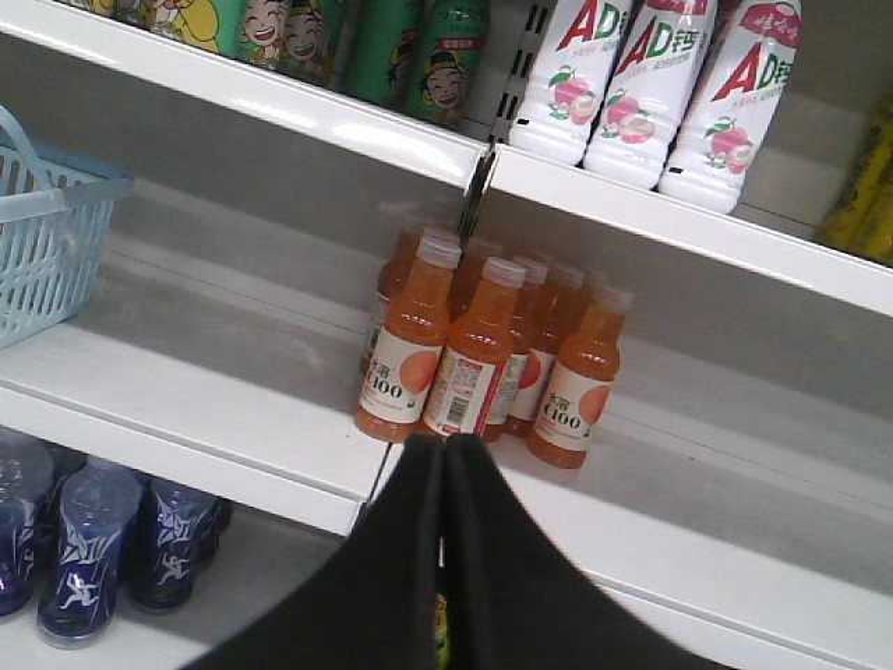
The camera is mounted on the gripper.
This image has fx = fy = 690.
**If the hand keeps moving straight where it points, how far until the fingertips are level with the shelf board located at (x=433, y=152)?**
15 in from the fingertips.

